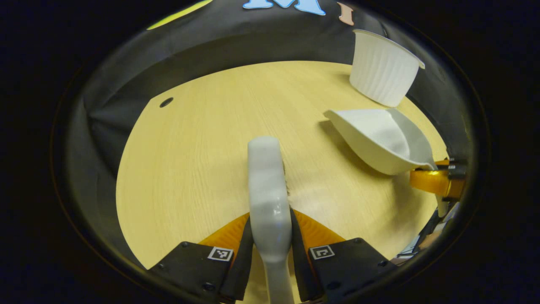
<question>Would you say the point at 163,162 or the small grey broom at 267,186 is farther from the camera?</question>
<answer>the point at 163,162</answer>
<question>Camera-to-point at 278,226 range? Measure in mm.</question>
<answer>98 millimetres</answer>
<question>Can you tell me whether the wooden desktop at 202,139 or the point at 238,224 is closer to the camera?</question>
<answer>the point at 238,224</answer>
